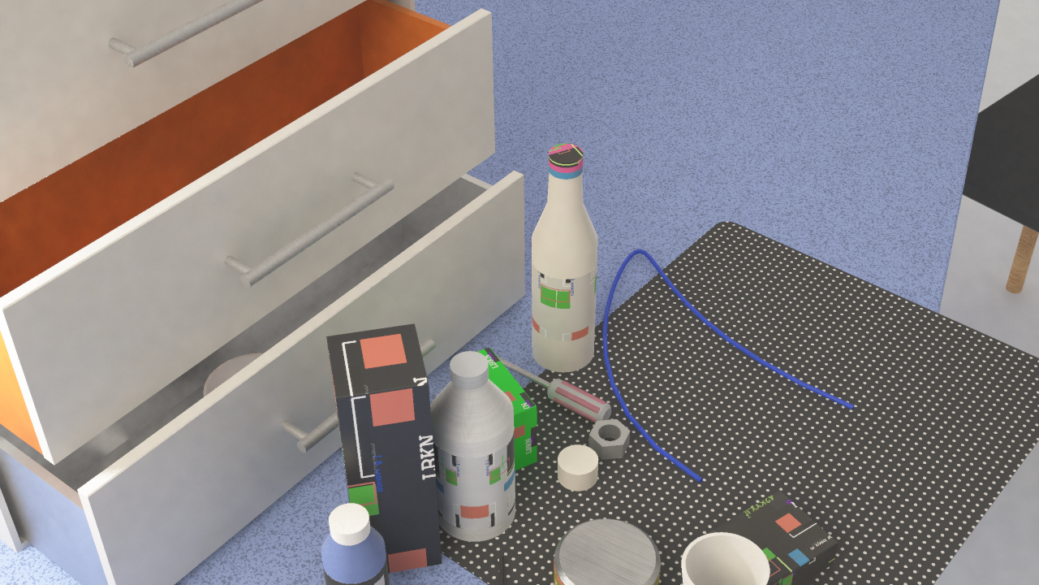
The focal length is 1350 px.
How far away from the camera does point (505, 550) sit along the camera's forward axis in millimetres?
1126

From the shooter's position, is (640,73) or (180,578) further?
(640,73)

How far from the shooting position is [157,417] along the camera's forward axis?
48.76 inches

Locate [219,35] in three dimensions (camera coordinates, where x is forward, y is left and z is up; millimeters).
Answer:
(1064, 236, 202)

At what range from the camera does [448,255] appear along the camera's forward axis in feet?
4.020

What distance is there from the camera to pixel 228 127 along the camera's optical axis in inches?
47.69

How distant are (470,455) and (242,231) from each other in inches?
9.79

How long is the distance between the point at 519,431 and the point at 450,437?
11.8 cm

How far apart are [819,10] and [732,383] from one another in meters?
0.755

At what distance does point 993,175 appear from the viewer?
1.885m

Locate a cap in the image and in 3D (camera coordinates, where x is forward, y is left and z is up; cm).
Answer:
(577, 467), at (116.8, -5.0, -15.1)

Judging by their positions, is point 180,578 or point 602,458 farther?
point 602,458

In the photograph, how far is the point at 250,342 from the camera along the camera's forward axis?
130.2cm

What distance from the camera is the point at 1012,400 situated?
1.256m

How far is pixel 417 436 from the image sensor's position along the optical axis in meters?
1.015

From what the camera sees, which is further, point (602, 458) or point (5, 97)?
point (602, 458)

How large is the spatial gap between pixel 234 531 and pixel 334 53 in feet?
1.506

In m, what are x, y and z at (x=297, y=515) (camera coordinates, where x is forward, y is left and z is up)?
(1.159, 0.191, -0.191)
